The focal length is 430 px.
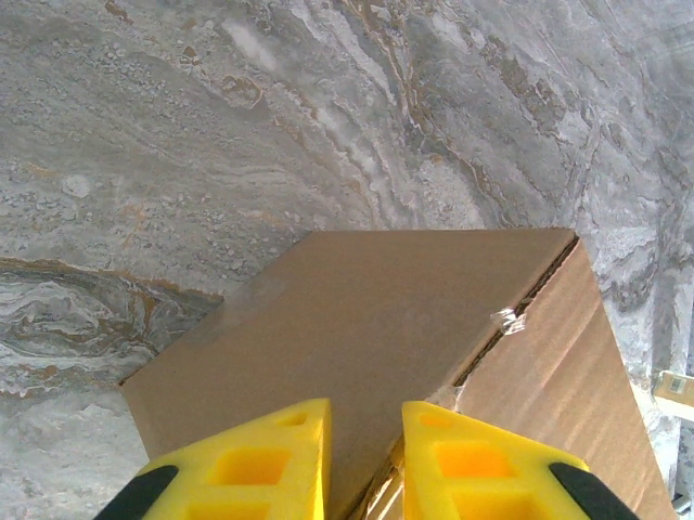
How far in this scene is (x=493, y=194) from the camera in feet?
1.142

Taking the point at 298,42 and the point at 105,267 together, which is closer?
the point at 105,267

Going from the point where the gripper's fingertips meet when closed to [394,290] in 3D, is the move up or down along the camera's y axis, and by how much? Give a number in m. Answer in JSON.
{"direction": "up", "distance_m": 0.025}

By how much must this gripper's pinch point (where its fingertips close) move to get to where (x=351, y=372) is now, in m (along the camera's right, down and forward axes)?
(-0.001, -0.005, 0.023)

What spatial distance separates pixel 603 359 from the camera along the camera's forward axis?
0.433 ft

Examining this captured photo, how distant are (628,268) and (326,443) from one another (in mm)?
524

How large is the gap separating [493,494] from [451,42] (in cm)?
32.3

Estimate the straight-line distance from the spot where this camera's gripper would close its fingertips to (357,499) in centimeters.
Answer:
1.5

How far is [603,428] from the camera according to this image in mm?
134

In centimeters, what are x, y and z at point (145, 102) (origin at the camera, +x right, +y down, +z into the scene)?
(-9.9, -7.6, 20.3)

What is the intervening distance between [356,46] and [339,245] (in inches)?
5.57

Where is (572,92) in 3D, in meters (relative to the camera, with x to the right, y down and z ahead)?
(0.209, -0.160, 0.401)

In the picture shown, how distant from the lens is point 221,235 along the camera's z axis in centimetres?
22.8

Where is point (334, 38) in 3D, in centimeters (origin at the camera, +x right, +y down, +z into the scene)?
(-1.1, -13.5, 25.7)

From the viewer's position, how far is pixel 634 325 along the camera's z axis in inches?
20.05

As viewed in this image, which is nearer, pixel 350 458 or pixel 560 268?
pixel 350 458

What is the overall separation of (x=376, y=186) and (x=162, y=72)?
0.140 m

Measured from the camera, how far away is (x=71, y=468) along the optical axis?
0.196 m

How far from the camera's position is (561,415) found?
4.75 inches

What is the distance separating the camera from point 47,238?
0.185m

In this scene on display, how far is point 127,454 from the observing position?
0.209 metres

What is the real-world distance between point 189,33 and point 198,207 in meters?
0.087

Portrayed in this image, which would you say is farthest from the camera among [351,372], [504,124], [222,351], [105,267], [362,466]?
[504,124]

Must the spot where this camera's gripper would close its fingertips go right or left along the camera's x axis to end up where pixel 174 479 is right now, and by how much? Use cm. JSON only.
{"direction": "left", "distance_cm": 2.7}

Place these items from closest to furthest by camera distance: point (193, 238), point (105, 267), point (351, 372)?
1. point (351, 372)
2. point (105, 267)
3. point (193, 238)

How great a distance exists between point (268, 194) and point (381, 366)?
6.08 inches

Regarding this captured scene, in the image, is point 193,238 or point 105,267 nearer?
point 105,267
